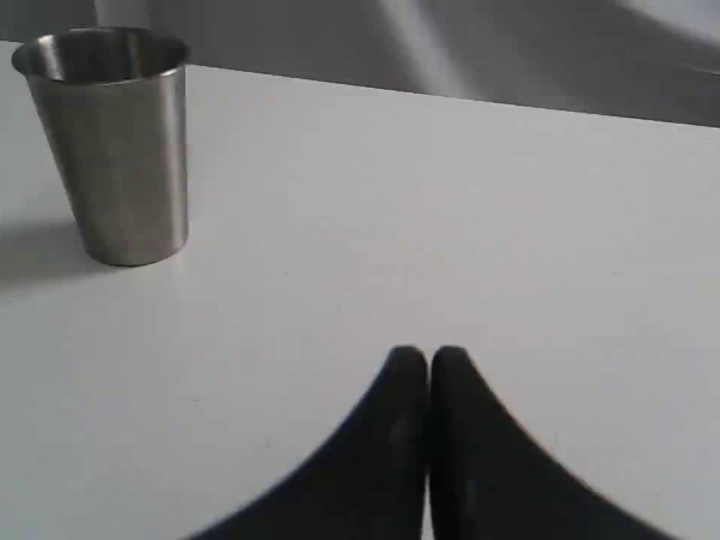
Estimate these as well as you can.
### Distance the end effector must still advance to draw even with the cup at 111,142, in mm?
239 mm.

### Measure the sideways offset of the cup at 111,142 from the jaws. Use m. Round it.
Left: 0.16 m.

